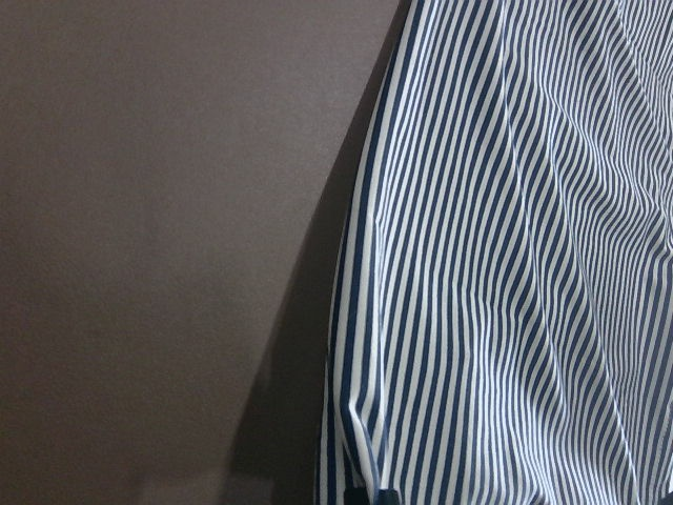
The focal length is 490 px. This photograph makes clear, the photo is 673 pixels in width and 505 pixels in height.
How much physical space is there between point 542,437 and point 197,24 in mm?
249

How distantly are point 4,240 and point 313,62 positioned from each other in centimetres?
12.7

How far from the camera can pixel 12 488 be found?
12.9cm

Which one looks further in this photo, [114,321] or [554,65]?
[554,65]

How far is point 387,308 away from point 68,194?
4.81 inches

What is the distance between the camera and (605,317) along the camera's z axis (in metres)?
0.309

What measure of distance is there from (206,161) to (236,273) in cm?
4.0

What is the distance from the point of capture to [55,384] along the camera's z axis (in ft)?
0.449

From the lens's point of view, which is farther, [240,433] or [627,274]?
[627,274]

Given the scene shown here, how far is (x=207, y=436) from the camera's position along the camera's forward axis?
0.160 m

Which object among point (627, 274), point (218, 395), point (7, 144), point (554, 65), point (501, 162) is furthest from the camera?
point (627, 274)

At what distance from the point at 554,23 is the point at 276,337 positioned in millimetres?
265

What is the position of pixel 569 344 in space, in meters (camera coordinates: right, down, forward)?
(0.133, 0.051, 0.279)

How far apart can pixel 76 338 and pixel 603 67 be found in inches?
13.86

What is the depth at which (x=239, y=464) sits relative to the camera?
0.165 metres

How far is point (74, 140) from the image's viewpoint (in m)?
0.145

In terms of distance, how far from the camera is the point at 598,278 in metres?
0.308

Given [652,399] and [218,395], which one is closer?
[218,395]

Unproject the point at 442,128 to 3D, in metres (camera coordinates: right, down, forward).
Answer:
(0.050, -0.060, 0.232)

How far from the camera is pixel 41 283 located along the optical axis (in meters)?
0.137

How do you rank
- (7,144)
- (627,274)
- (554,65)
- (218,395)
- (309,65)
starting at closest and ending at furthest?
(7,144) → (218,395) → (309,65) → (554,65) → (627,274)

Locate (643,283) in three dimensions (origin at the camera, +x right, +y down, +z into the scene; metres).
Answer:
(0.208, 0.019, 0.332)

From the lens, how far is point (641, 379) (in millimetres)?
326
